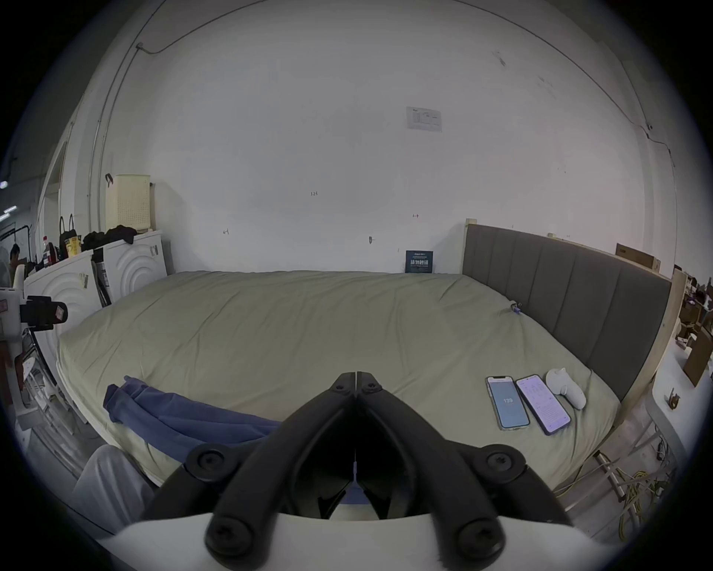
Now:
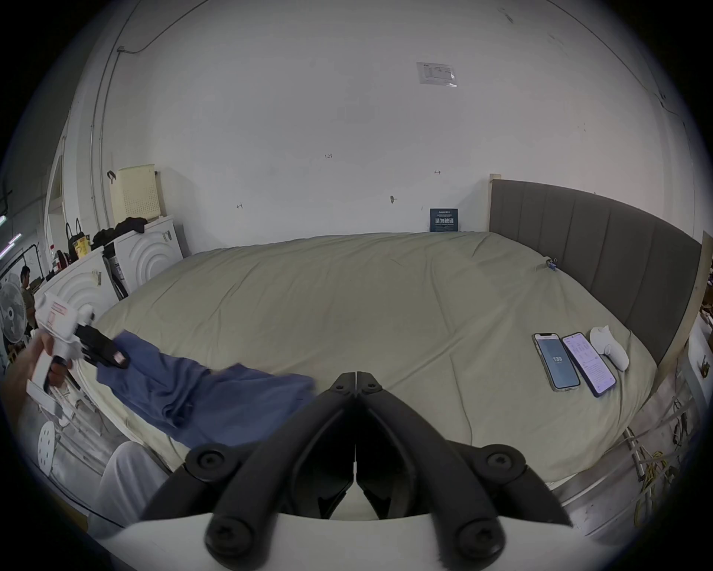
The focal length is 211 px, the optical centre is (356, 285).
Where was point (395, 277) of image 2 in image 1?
[363, 319]
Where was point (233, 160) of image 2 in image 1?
[225, 185]
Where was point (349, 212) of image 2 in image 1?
[329, 249]
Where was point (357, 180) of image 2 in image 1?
[338, 219]
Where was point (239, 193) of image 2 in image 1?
[227, 219]
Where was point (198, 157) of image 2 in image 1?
[192, 177]
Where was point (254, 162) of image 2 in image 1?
[245, 191]
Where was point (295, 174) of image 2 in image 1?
[281, 207]
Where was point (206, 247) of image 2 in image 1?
[190, 267]
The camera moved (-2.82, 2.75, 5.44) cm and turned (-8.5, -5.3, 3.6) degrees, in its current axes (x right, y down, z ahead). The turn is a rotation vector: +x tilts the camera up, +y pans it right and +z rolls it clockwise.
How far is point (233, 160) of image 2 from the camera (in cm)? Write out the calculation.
Match in image 1: (225, 185)
Lens distortion: too large to triangulate
Estimated depth ~ 105.9 cm
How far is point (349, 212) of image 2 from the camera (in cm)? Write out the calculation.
Match in image 1: (329, 249)
Lens distortion: small
Without the rotation = (329, 249) rotated by (8.5, 5.3, -3.6) degrees = (345, 217)
Shift in y = 217 - 212 = 5 px, too small to triangulate
Estimated depth ~ 118.8 cm
